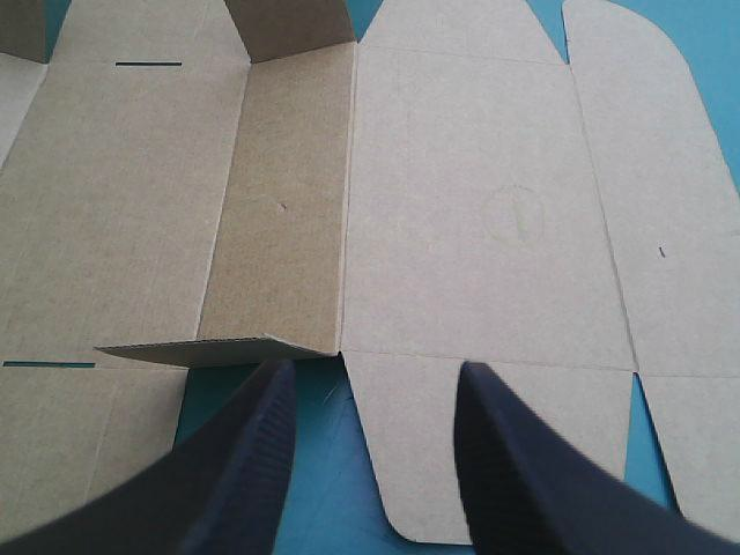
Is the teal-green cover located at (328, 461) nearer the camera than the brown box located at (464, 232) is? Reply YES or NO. YES
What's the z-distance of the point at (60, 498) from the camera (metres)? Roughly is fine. The camera is 0.33 m from the point at (60, 498).
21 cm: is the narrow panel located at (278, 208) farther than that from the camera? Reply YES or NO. YES
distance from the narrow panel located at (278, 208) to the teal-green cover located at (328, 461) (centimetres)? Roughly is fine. Looks like 18 cm.
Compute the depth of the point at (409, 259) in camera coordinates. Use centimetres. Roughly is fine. The depth is 40 cm.
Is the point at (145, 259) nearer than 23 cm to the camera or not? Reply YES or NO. NO
